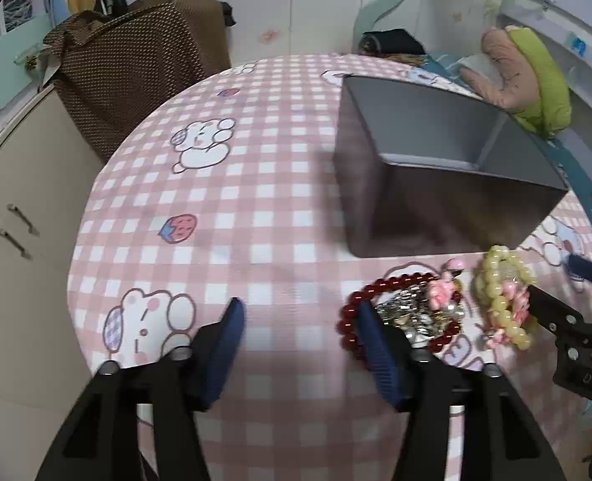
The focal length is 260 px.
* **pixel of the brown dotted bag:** (142, 59)
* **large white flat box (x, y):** no large white flat box in view
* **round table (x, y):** (258, 206)
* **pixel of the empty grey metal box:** (447, 169)
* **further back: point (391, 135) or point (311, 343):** point (391, 135)
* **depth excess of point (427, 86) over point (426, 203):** 3.2 cm
